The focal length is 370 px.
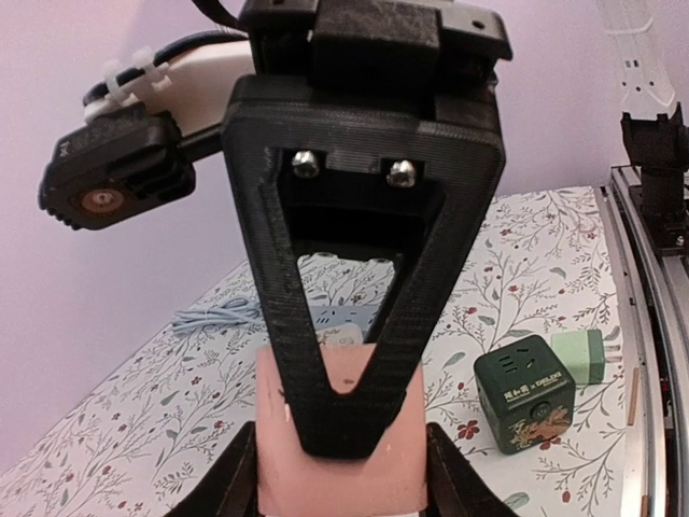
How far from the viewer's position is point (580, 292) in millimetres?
326

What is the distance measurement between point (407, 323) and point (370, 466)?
0.111ft

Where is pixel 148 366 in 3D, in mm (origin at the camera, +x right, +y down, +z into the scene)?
(-314, 185, 522)

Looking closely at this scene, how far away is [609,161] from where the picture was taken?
0.539 meters

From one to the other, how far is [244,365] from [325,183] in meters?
0.409

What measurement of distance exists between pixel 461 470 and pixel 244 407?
1.142 feet

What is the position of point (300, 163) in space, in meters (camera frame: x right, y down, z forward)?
(-0.008, -0.019, 0.075)

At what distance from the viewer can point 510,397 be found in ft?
0.647

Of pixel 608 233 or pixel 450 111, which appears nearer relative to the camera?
pixel 450 111

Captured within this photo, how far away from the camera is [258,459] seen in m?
0.077

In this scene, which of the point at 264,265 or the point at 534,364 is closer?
the point at 264,265

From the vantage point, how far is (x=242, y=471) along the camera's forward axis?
0.233 feet

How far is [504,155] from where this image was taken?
74 mm

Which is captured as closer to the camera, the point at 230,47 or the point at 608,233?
the point at 230,47

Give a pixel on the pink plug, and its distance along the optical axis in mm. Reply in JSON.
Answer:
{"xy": [342, 487], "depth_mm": 70}

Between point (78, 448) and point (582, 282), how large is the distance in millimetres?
673

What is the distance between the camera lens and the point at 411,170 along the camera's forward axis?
75mm

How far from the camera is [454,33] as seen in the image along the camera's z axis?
68 millimetres
